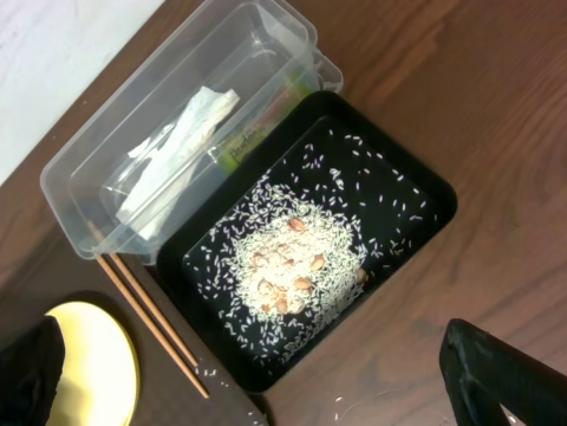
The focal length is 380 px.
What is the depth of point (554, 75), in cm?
35.7
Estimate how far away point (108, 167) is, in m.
0.483
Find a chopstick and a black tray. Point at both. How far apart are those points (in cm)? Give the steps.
Chopstick: pixel (177, 360), depth ≈ 43.1 cm
Black tray: pixel (398, 182), depth ≈ 38.7 cm
Difference across the image ≈ 30.4 cm
Depth difference = 43.1 − 38.7 = 4.4 cm
Total distance = √(difference across the image² + depth difference²) = √(30.4² + 4.4²) = 30.7 cm
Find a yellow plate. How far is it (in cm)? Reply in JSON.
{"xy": [97, 388], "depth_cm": 46.5}
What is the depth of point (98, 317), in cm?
48.1
